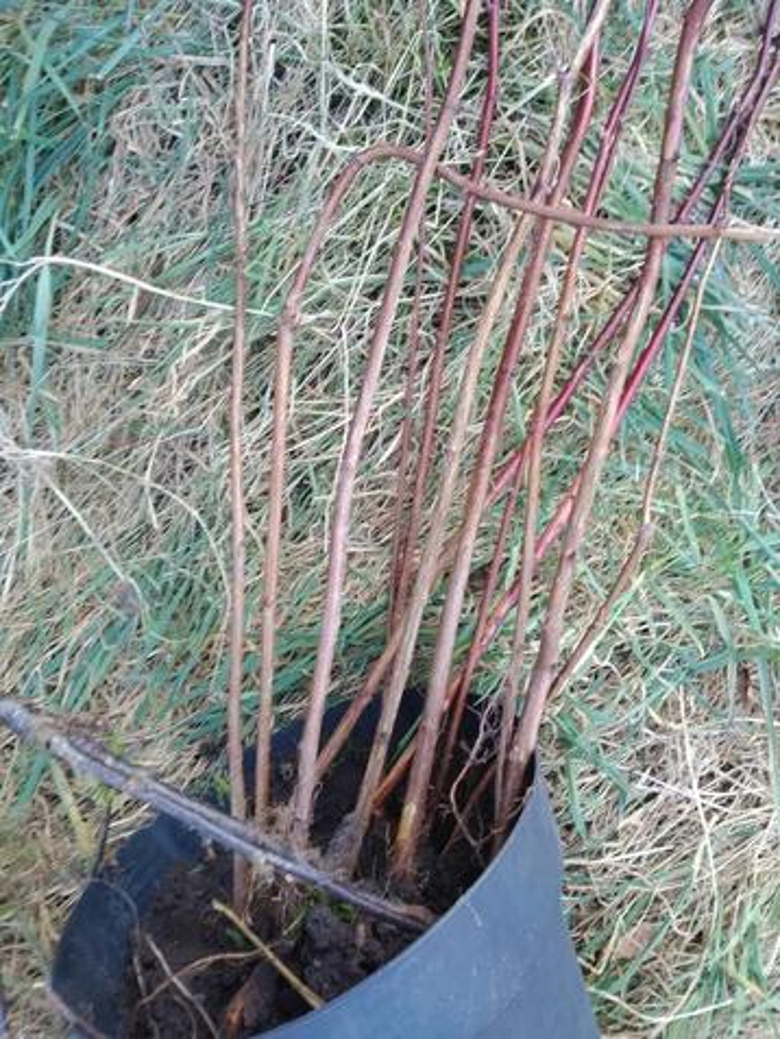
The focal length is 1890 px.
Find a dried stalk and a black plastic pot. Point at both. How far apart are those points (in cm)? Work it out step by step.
Dried stalk: pixel (432, 552), depth ≈ 95.0 cm
Black plastic pot: pixel (406, 996), depth ≈ 90.4 cm
Difference across the image ≈ 21.2 cm
Depth difference = 95.0 - 90.4 = 4.6 cm
Total distance = √(difference across the image² + depth difference²) = √(21.2² + 4.6²) = 21.7 cm
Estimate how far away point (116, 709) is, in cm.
126.7
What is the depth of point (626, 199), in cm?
120.2
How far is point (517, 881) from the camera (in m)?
0.953
